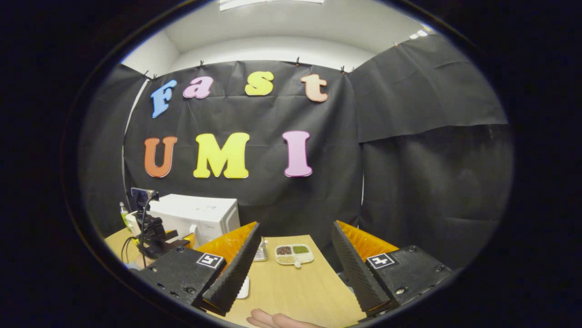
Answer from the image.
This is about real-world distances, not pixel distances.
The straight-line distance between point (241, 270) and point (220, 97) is forty inches.
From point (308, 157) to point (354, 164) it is thirteen inches.
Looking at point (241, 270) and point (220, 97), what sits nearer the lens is point (241, 270).
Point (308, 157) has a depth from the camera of thirty-three inches.
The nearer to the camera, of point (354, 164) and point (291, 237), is point (291, 237).
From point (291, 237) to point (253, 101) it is thirty-seven inches.
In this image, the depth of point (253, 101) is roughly thirty-two inches.
